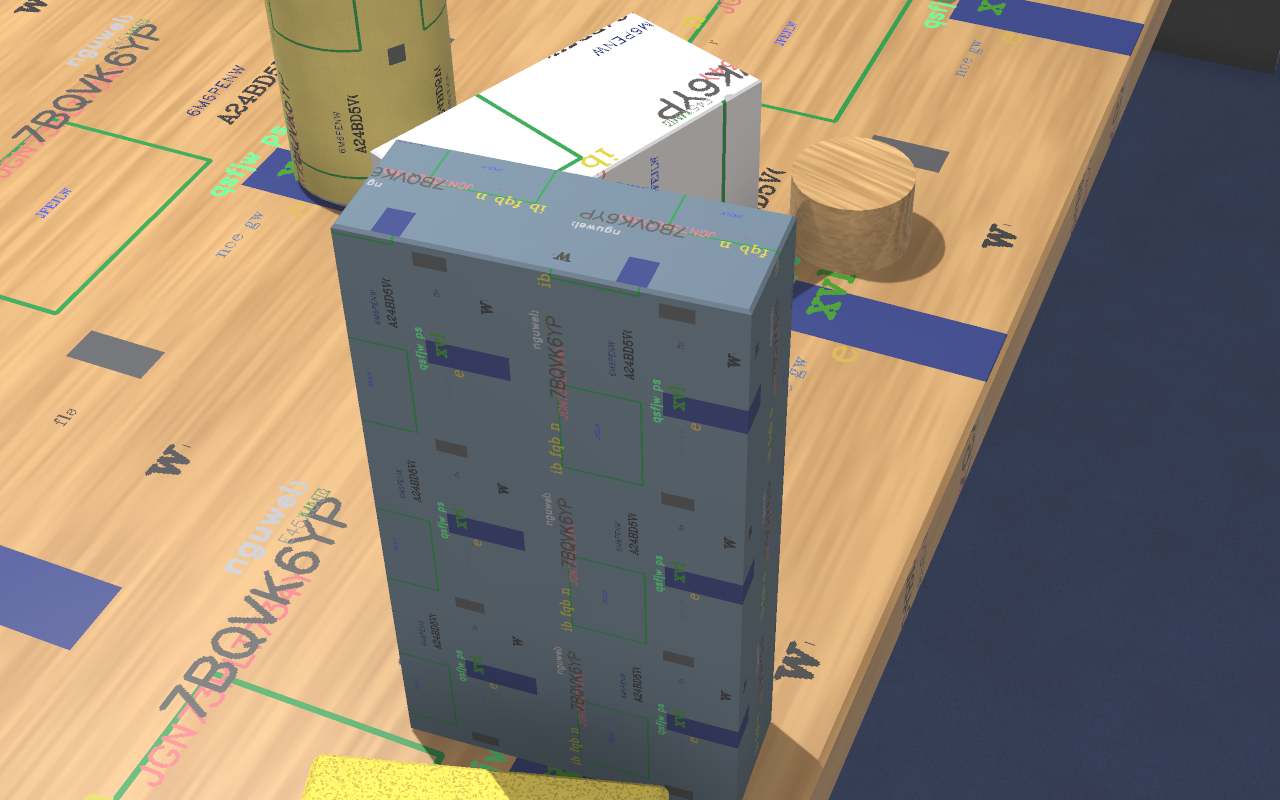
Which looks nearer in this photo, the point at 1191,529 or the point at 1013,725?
the point at 1013,725

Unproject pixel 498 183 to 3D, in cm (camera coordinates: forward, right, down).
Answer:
(42.9, -3.2, -4.9)

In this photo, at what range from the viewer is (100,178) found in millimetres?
743

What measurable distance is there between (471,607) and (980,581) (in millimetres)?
1046

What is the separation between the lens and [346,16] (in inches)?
26.08

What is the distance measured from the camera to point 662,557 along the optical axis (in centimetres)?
45.6

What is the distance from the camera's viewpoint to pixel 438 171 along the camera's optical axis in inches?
17.02

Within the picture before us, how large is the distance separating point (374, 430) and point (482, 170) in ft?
0.24

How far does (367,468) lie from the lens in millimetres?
621

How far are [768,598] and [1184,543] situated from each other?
1.10 meters

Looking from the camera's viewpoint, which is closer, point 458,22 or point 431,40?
point 431,40

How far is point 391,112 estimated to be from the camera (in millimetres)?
693

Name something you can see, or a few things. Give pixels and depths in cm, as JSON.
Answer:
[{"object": "cylinder", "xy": [852, 204], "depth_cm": 67.5}]

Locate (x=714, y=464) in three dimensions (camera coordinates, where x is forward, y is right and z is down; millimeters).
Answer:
(428, 17, 15)

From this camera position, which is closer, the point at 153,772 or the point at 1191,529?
the point at 153,772

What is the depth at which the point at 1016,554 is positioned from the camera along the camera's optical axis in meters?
1.51

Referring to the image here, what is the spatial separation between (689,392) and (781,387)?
37 mm

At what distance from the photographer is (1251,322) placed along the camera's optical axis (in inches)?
67.41
